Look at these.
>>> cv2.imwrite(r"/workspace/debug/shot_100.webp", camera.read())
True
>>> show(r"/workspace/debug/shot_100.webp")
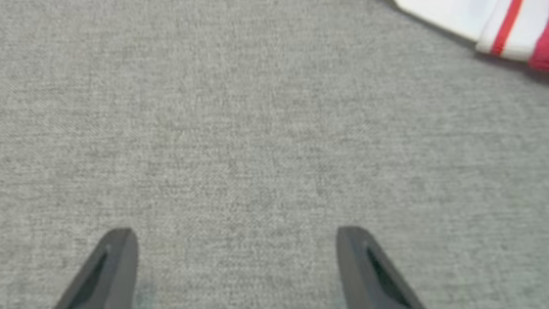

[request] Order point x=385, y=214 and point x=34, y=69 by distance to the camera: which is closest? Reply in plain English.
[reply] Point x=385, y=214, by the look of it.
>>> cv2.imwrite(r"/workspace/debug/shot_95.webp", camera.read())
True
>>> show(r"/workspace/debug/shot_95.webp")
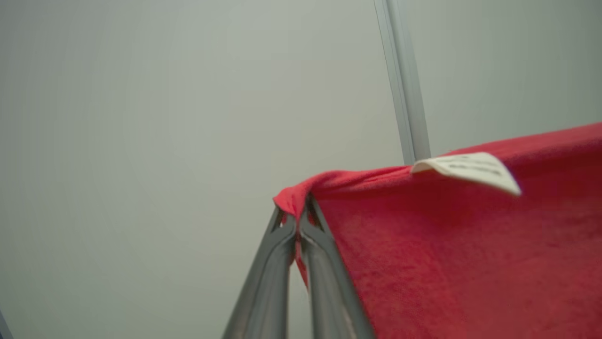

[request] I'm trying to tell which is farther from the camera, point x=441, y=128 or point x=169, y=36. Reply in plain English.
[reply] I think point x=441, y=128.
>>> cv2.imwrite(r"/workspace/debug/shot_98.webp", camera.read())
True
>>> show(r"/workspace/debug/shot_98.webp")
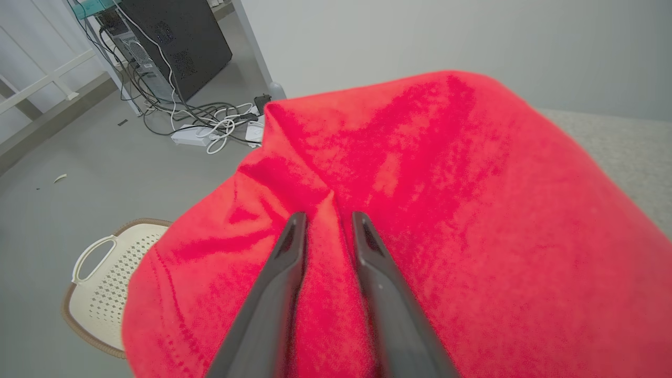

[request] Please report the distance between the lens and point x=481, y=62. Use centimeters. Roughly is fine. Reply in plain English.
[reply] I'd say 41 centimeters.
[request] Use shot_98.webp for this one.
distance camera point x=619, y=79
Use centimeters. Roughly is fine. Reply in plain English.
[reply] I'd say 36 centimeters.
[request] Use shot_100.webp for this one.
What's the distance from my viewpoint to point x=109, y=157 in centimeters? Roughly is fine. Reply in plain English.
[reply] Approximately 13 centimeters.
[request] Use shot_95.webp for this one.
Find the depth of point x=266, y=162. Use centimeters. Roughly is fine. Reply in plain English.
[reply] The depth is 48 centimeters.
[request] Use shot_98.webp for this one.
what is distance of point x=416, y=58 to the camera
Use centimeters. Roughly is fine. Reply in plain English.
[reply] Point x=416, y=58 sits about 46 centimeters away.
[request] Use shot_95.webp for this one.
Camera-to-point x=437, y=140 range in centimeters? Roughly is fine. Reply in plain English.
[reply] 52 centimeters from the camera.
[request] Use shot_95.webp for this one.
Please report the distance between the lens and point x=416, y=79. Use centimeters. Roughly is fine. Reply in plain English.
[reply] Its depth is about 49 centimeters.
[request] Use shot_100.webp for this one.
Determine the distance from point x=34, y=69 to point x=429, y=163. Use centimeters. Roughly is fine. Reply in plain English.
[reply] It comes to 12 centimeters.
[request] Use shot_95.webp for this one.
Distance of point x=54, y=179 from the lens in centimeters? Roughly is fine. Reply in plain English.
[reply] The camera is 43 centimeters from point x=54, y=179.
